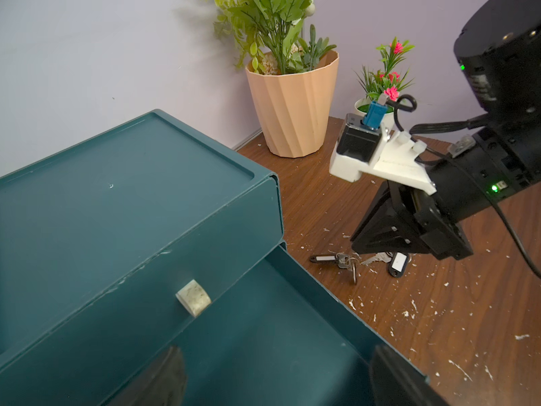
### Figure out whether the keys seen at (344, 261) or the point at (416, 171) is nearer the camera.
point at (416, 171)

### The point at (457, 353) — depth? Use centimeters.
25.6

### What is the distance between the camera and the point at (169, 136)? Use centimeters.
23.6

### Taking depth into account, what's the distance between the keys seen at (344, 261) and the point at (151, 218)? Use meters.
0.295

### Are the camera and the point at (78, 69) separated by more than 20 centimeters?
yes

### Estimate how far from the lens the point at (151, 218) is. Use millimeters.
156

